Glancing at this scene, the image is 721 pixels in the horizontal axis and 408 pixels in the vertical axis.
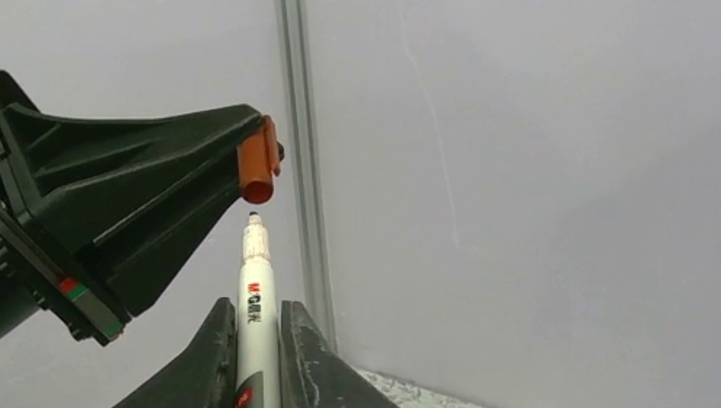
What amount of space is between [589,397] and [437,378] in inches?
8.18

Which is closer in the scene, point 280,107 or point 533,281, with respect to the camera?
point 533,281

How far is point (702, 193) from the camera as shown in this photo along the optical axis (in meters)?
0.683

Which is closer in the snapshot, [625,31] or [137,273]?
[137,273]

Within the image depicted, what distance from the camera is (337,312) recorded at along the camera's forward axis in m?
1.004

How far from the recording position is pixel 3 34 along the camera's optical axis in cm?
57.2

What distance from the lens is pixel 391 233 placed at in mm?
906

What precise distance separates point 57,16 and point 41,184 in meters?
0.503

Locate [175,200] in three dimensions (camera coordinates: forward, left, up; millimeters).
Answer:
(211, 64, 1)

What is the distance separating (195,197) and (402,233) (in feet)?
2.261

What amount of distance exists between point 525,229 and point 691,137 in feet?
0.651

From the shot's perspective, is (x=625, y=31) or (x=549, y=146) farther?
(x=549, y=146)

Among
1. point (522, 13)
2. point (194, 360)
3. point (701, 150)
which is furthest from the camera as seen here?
point (522, 13)

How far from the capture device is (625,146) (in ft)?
2.330

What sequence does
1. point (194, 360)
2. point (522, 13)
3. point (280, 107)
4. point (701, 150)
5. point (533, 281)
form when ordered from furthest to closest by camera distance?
point (280, 107) > point (533, 281) > point (522, 13) > point (701, 150) > point (194, 360)

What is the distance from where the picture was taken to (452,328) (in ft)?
2.918

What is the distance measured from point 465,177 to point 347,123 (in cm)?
18.6

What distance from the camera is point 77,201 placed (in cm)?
19.0

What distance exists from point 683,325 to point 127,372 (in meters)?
0.627

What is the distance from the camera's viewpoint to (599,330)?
0.777 m

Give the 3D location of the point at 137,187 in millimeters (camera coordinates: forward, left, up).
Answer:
(199, 73, 6)

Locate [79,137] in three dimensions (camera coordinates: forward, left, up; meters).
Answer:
(0.230, 0.108, 0.026)

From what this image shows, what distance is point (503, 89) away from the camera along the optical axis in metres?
0.765
